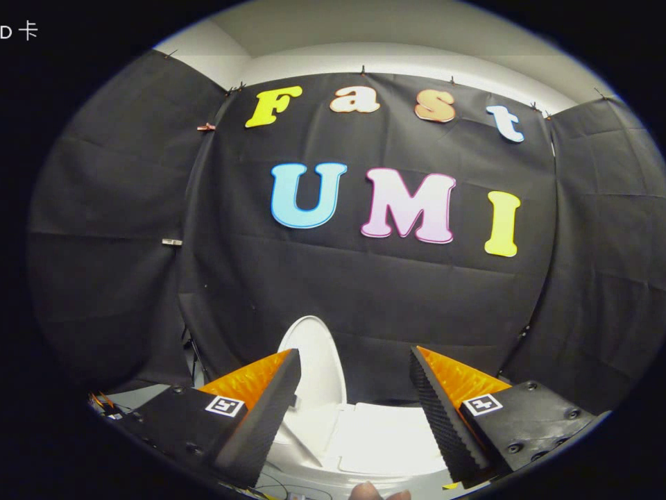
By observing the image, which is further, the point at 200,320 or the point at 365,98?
the point at 200,320

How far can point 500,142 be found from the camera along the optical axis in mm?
719

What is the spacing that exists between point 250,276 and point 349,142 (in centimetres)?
83.2

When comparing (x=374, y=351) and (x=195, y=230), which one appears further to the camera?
(x=195, y=230)

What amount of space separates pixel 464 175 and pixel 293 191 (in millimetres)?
748

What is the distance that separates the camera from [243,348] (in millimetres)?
1067

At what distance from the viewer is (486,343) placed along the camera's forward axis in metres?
0.782

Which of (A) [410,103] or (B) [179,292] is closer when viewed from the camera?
(A) [410,103]

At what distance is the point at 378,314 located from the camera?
35.25 inches

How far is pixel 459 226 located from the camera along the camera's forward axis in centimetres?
79.7

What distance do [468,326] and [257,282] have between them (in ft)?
3.264

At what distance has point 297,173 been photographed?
929 millimetres

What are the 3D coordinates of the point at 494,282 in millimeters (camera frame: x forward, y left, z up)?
(765, -685, -158)

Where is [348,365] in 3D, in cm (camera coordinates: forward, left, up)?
(95.0, -6.0, -64.4)

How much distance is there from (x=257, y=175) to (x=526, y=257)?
1.323 m

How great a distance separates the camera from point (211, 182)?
1018mm

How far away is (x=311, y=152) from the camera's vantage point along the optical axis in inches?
35.97

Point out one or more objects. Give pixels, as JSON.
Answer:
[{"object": "white toilet", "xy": [325, 451]}]
